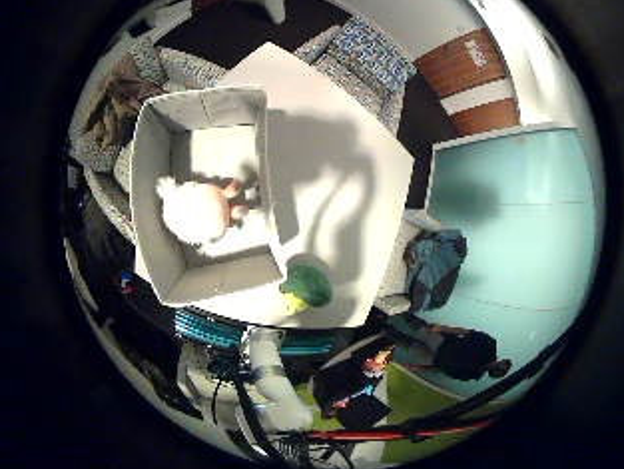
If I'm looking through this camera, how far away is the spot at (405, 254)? 1.084 metres.
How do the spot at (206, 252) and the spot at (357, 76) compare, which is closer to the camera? The spot at (206, 252).
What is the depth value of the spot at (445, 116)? 2.090 metres.
